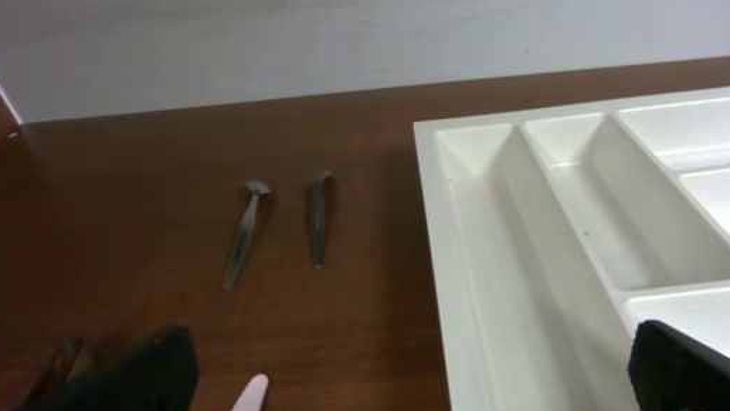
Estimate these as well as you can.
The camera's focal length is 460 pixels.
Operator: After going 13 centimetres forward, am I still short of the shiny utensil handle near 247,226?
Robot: Yes.
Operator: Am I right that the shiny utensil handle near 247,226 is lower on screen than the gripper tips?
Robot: No.
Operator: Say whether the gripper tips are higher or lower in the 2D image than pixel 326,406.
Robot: Higher.
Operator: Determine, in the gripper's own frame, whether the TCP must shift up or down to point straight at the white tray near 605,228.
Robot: down
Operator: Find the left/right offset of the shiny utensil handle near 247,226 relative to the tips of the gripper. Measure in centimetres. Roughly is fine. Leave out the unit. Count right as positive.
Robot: -15
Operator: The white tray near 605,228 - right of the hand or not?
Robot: Yes.
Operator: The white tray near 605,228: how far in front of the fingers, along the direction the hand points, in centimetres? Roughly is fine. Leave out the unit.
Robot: 24
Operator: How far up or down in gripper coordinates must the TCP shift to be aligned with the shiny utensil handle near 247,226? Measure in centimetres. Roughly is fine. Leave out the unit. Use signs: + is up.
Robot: -13
